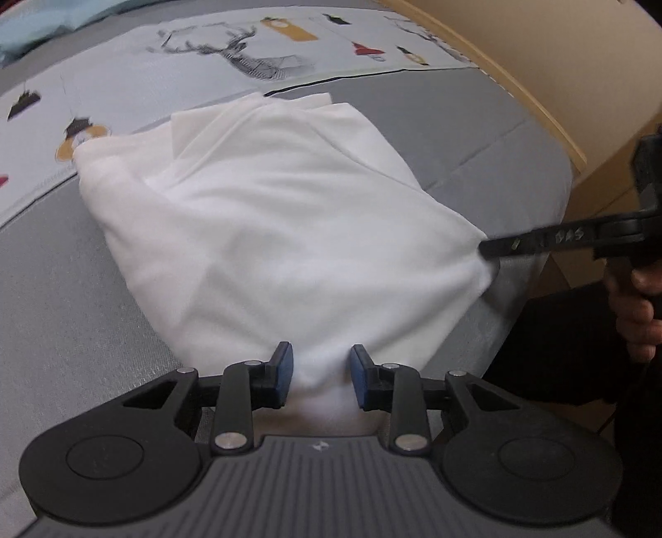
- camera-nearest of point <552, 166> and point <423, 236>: point <423, 236>
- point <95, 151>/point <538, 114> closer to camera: point <95, 151>
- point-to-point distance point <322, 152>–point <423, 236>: 9 cm
